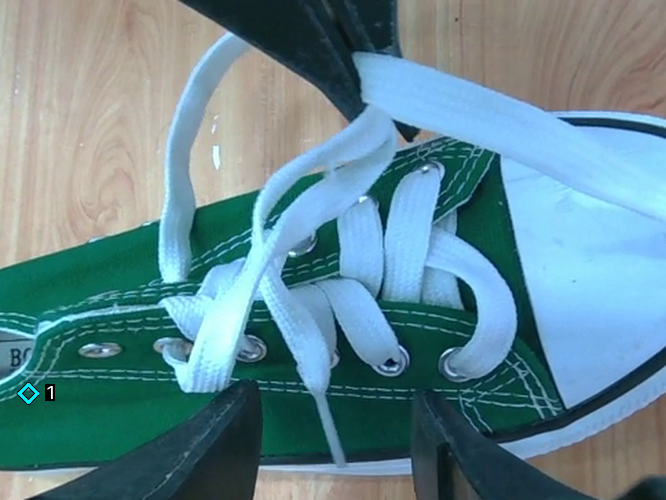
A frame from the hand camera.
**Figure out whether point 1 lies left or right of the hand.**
left

